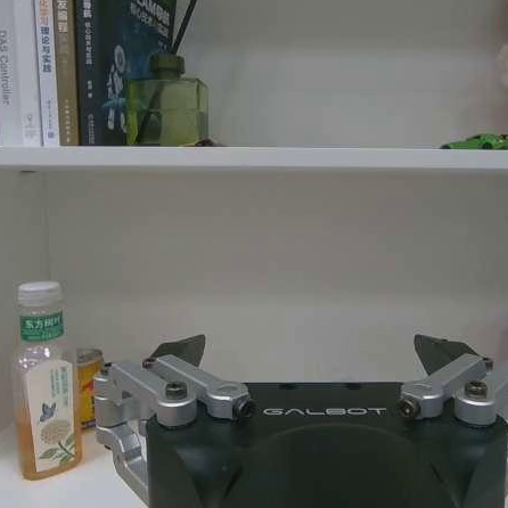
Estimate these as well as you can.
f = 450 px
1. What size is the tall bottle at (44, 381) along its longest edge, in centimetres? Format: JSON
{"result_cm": 20.9}
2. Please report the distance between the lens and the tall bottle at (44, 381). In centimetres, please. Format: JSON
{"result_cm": 46.3}
